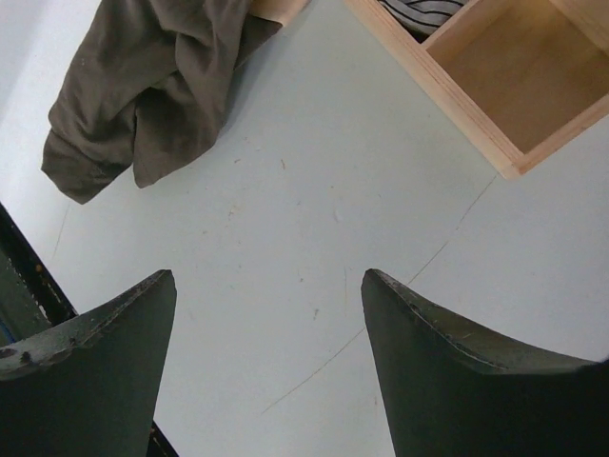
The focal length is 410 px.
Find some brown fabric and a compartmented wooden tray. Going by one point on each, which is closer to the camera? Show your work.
Brown fabric: at (139, 109), depth ≈ 30.9 cm
Compartmented wooden tray: at (531, 66), depth ≈ 23.2 cm
Depths: 23.2 < 30.9
Closer: compartmented wooden tray
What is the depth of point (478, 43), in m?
0.24
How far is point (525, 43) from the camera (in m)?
0.23
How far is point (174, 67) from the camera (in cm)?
30.1
